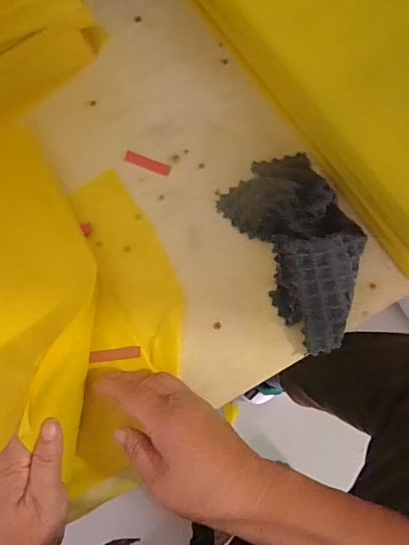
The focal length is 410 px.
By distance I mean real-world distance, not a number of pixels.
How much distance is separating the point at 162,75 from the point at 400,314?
21.10 inches

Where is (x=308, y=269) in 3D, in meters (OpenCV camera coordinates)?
(0.082, -0.002, 0.318)

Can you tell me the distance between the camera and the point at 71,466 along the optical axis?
0.34m

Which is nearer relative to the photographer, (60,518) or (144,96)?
(60,518)

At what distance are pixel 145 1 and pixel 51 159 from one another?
19.4 centimetres

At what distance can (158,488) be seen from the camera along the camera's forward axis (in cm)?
26.2

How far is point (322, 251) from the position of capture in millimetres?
310

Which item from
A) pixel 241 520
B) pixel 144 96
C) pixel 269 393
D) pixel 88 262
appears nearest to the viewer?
pixel 241 520

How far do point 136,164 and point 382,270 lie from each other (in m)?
0.24

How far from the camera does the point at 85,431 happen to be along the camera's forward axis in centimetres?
35.2

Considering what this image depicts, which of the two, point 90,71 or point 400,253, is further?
point 90,71

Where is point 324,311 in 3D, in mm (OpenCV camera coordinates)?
(97, 31, 327)

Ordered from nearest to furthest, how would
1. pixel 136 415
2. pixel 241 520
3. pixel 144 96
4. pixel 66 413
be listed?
pixel 241 520, pixel 136 415, pixel 66 413, pixel 144 96

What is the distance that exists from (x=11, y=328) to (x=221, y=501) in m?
0.23

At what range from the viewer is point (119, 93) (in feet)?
1.33

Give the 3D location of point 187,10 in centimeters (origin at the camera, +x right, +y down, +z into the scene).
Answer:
(-1.7, -26.7, 41.3)

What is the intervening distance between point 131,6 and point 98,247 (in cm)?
25.6

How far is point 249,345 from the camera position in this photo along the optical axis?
350mm

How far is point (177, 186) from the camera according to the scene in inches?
14.96

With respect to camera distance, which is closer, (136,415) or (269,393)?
(136,415)

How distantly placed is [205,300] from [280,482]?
0.501ft

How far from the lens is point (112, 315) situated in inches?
14.27

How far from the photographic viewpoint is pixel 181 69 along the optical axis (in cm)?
40.1
